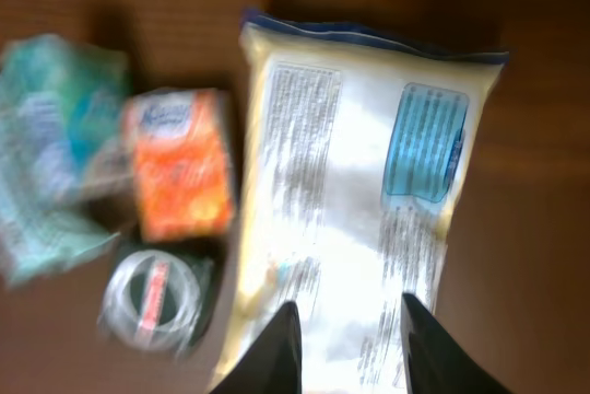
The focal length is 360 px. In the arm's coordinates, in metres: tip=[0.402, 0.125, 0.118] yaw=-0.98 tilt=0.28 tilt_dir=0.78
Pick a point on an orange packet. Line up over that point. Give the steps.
Orange packet: pixel (174, 119)
Spot straight below the gripper: (349, 239)
Offset right in the image ≈ -0.094 m
Offset up in the image ≈ 0.059 m
Image right, in the arm's axes = (cos(yaw), sin(yaw)) = (cos(-0.98), sin(-0.98)) = (0.557, -0.830)
Image up, in the arm's axes = (-sin(yaw), cos(yaw)) = (0.830, 0.557)
Move = offset right × image right + offset up × image up = -0.094 × (0.557, -0.830) + 0.059 × (0.830, 0.557) = (-0.003, 0.111) m
Goal = tip + move = (0.402, 0.125) + (-0.003, 0.111) = (0.399, 0.236) m
Length of the move = √((-0.003)² + 0.111²) = 0.111 m
Already lined up (within 0.02 m)? 0.111 ≥ 0.02, so no
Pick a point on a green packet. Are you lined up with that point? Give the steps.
Green packet: pixel (62, 80)
Spot straight below the gripper: (349, 239)
Offset right in the image ≈ -0.138 m
Offset up in the image ≈ 0.077 m
Image right, in the arm's axes = (cos(yaw), sin(yaw)) = (cos(-0.98), sin(-0.98)) = (0.557, -0.830)
Image up, in the arm's axes = (-sin(yaw), cos(yaw)) = (0.830, 0.557)
Move = offset right × image right + offset up × image up = -0.138 × (0.557, -0.830) + 0.077 × (0.830, 0.557) = (-0.013, 0.157) m
Goal = tip + move = (0.402, 0.125) + (-0.013, 0.157) = (0.389, 0.282) m
Length of the move = √((-0.013)² + 0.157²) = 0.158 m
Lined up (within 0.02 m)? 0.158 ≥ 0.02, so no
